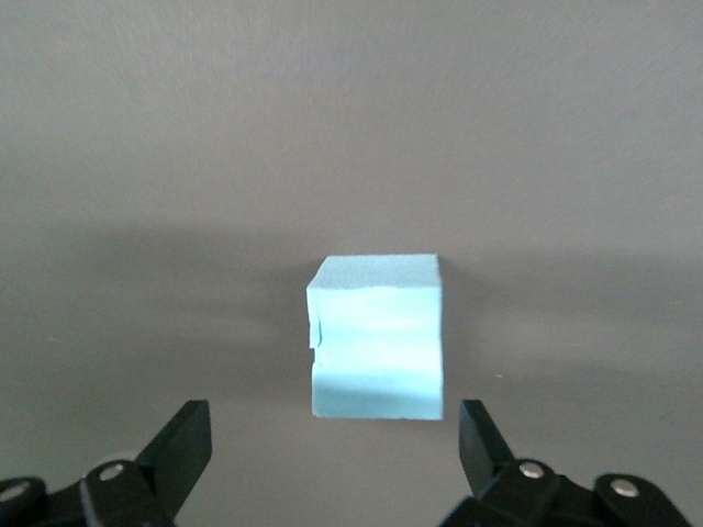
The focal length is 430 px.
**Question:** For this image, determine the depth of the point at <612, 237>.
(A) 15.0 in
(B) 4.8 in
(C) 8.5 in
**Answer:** C

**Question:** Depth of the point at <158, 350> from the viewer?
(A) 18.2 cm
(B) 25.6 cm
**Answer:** B

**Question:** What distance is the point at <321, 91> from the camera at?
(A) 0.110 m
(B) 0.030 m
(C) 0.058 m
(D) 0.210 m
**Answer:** D

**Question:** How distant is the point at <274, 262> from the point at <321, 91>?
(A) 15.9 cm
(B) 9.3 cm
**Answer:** B

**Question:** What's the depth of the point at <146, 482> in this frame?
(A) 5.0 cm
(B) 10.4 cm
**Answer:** B

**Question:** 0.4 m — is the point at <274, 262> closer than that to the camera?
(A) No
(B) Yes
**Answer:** B

